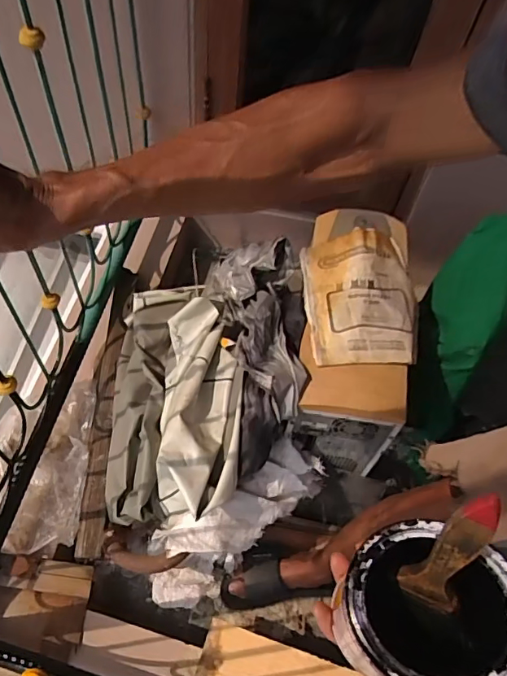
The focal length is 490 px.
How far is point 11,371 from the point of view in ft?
3.53

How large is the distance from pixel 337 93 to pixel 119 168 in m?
0.15

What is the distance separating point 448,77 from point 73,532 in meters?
0.96

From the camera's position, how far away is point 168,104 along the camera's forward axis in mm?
1374

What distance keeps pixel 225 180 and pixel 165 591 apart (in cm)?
99.0

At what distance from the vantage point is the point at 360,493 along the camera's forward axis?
105.2cm

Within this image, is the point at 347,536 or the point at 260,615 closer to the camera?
the point at 347,536

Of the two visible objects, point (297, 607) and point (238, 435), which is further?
point (297, 607)

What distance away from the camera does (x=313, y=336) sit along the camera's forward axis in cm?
92.6

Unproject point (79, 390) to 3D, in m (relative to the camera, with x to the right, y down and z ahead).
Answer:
(-0.431, 0.132, 1.143)

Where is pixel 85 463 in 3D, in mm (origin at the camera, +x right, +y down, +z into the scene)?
(-379, 282, 1022)

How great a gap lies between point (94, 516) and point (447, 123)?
940 millimetres

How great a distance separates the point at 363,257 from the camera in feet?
3.31

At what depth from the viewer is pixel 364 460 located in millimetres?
1022

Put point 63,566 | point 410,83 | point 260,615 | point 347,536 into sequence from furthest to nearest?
1. point 260,615
2. point 63,566
3. point 347,536
4. point 410,83

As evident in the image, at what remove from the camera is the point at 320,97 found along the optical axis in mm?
358

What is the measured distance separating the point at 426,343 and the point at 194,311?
535 mm

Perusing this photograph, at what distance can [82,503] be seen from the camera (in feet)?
3.22

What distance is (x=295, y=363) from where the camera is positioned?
2.893 feet

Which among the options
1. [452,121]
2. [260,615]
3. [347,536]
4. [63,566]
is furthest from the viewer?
[260,615]

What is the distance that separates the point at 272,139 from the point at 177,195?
7.2cm

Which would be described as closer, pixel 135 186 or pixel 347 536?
pixel 135 186

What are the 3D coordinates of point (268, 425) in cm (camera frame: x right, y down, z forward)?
(2.1, 15.7, 86.0)
